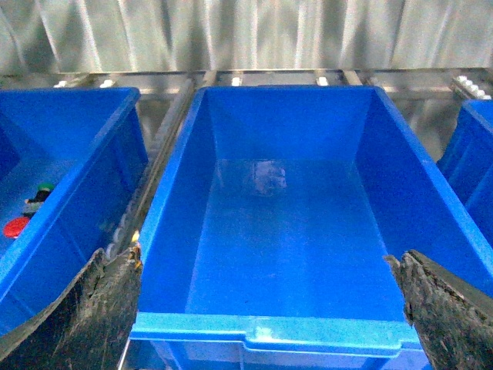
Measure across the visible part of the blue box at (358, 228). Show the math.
Real size ≈ 35.6 cm
Edge pixels: (142, 228), (477, 228)
Size in pixels = 477 - 142 = 335 px
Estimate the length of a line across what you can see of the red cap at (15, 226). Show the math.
Real size ≈ 4.4 cm
Edge pixels: (7, 237), (22, 217)
Size in pixels = √((22 - 7)² + (237 - 217)²) = 25 px
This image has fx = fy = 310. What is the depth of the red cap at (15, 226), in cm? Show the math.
Depth = focal length · real size / size in pixels = 310 · 4.4 / 25 = 54.6 cm
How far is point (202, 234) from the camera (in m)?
0.562
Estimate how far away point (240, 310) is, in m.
0.445
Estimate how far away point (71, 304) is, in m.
0.073
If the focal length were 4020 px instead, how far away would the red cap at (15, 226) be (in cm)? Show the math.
Depth = focal length · real size / size in pixels = 4020 · 4.4 / 25 = 707.5 cm
